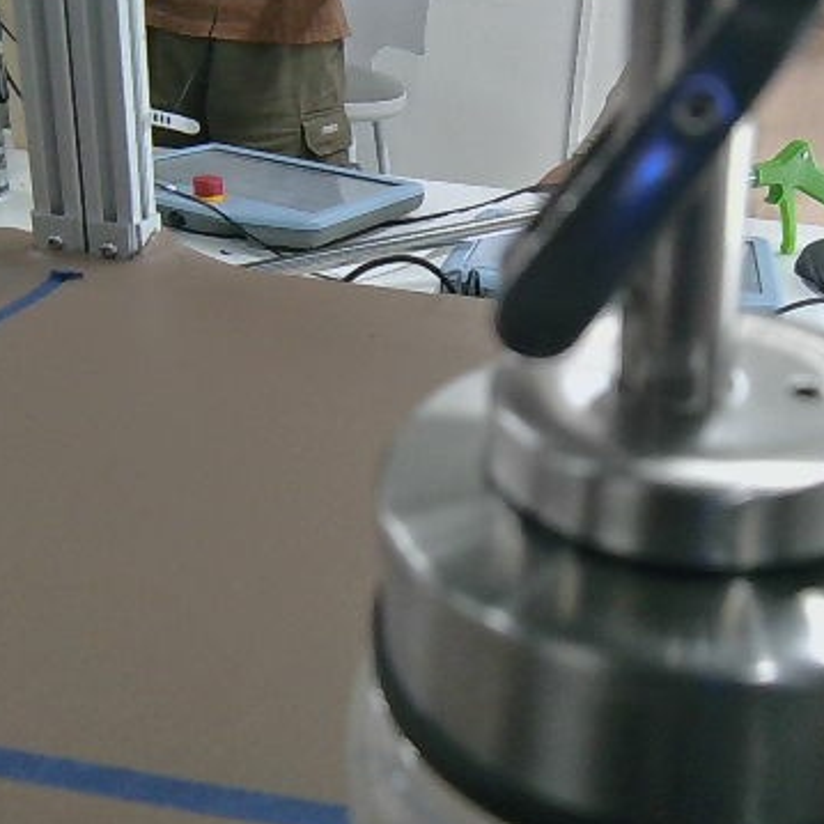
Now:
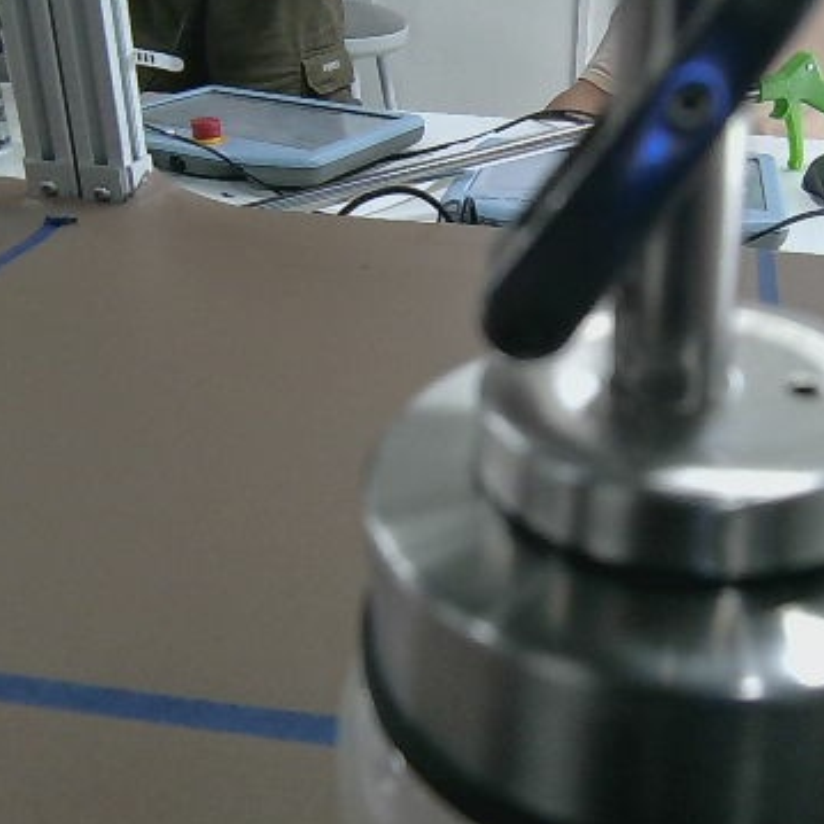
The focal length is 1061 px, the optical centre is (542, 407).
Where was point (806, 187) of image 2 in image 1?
[799, 271]
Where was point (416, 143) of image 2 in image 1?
[415, 210]
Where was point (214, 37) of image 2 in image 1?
[216, 96]
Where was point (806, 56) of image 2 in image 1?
[802, 144]
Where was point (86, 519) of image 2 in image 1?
[88, 586]
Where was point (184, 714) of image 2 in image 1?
[189, 799]
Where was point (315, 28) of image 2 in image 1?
[317, 92]
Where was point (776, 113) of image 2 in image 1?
[771, 198]
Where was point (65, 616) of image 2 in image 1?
[66, 688]
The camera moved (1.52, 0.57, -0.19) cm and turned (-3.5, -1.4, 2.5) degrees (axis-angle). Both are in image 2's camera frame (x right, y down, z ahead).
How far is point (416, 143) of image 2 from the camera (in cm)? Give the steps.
Match in image 1: (415, 210)
Lens distortion: small
Without the rotation = (415, 210) rotated by (3.5, 1.4, -2.5) degrees = (430, 148)
Shift in x = 430 − 416 = 14 px
Pixels from centre = 430 − 542 = -112 px
Depth = (focal length × move right − pixels from centre × move ahead) / shift = (1061 × 1.52 − (-112) × (-0.19)) / 14 = (1612.72 − 21.28) / 14 = 1591.44 / 14 = 113.7 cm
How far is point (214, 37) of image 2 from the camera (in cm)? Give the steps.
Match in image 1: (216, 96)
Lens distortion: small
Without the rotation = (216, 96) rotated by (3.5, 1.4, -2.5) degrees = (223, 41)
Shift in x = 223 − 214 = 9 px, too small to triangulate
Depth ≈ 158.4 cm
